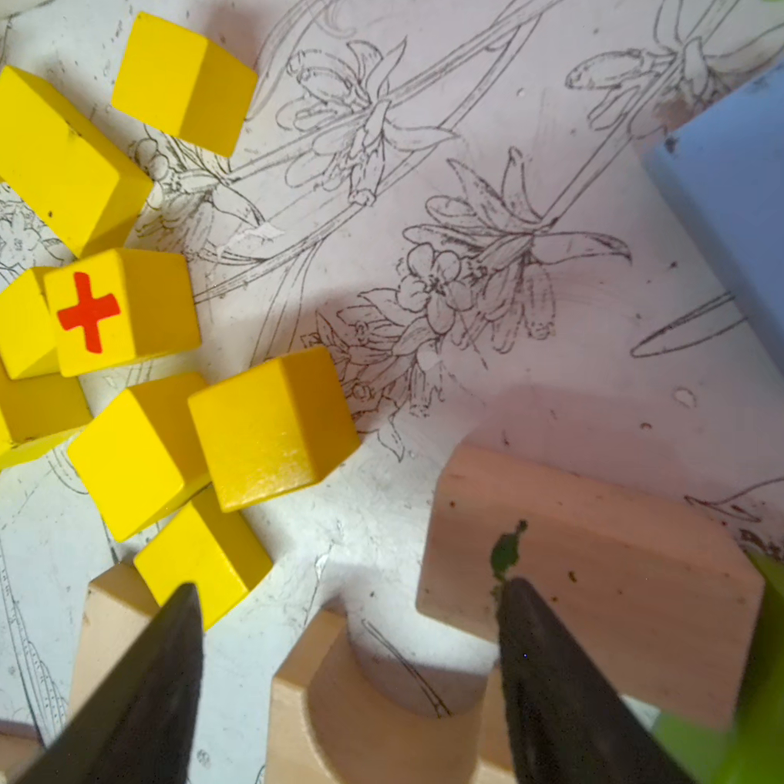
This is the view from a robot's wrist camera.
finger-to-tan arch block at pixel (x=375, y=698) gap = 72mm.
